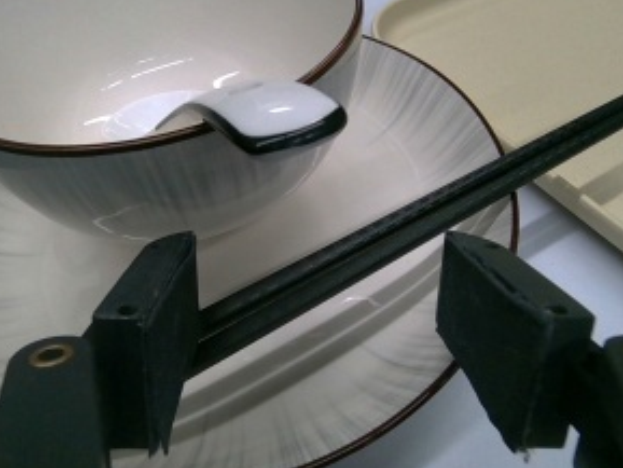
How far does the camera sit from the white spoon near column 266, row 111? Not visible? Then just say missing.
2.8 in

What is the depth value of the point at column 460, row 253?
3.5 in

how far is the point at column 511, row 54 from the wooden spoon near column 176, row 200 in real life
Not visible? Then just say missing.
missing

Depth to the bowl near column 52, row 78, please. Not visible? Then just say missing.
5.7 in

